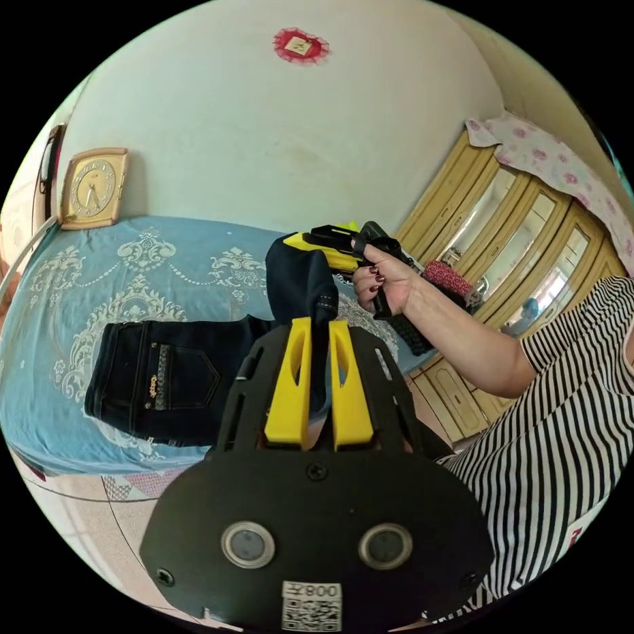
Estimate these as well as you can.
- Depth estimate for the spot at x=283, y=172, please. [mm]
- 1045 mm, roughly.
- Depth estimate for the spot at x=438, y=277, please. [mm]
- 1324 mm, roughly.
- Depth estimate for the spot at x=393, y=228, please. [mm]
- 1902 mm, roughly.
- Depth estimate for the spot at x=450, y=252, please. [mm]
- 1582 mm, roughly.
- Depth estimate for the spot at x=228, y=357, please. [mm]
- 493 mm, roughly.
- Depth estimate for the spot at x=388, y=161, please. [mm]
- 1247 mm, roughly.
